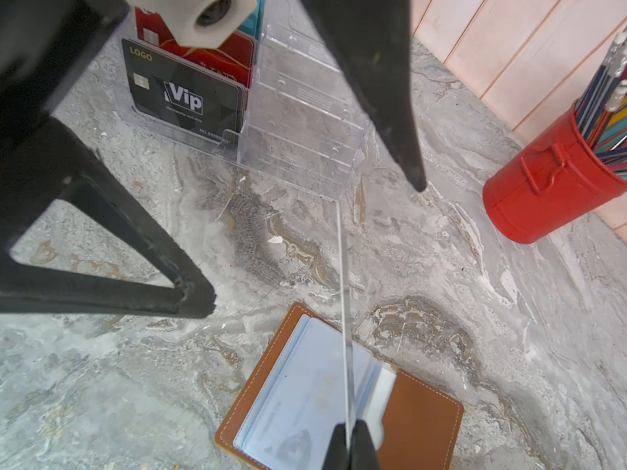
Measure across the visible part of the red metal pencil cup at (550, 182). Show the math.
True size ≈ 8.5 cm
Edges: (522, 150), (580, 215)
Size in the image = √((580 − 522)² + (215 − 150)²) = 87 px
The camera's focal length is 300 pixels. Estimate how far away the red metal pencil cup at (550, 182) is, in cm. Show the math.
Depth = focal length × true size / size in the image = 300 × 8.5 / 87 = 29.3 cm
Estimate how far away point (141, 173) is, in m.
0.248
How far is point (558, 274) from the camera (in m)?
0.368
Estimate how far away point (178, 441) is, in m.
0.195
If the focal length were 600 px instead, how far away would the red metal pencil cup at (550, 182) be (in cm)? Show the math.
Depth = focal length × true size / size in the image = 600 × 8.5 / 87 = 58.6 cm
